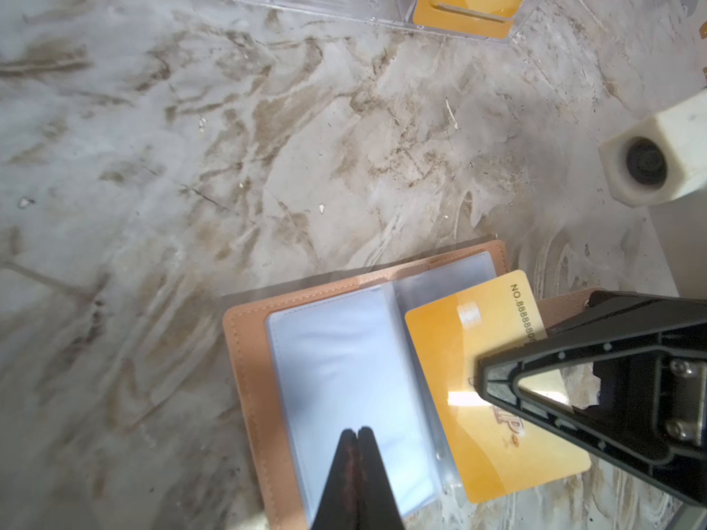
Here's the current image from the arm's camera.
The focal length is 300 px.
Query: Compare the surface at (331, 70) with the surface at (633, 200): which one is closer to the camera?
Result: the surface at (633, 200)
Query: Now find how far the surface at (21, 66) is from the surface at (151, 32).
Result: 4.4 cm
Query: Looking at this photo, what's the depth of the surface at (163, 325)?
Result: 10.9 cm
Query: What's the 3D distance the surface at (394, 466) to the surface at (163, 325)?
Result: 10.8 cm
Query: How far does the surface at (151, 32) lie from the point of view of this shot?
Result: 12.5 cm
Query: Say the depth of the surface at (21, 66).
Result: 10.6 cm
Query: What's the depth to the surface at (280, 349)?
Result: 11.4 cm
